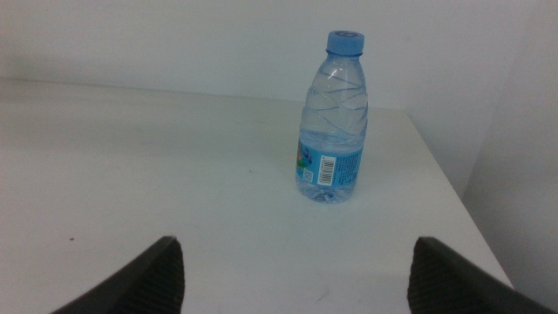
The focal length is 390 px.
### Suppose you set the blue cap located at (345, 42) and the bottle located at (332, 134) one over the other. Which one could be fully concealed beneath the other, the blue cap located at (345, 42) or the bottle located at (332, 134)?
the blue cap

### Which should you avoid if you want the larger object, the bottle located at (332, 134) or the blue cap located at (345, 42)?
the blue cap

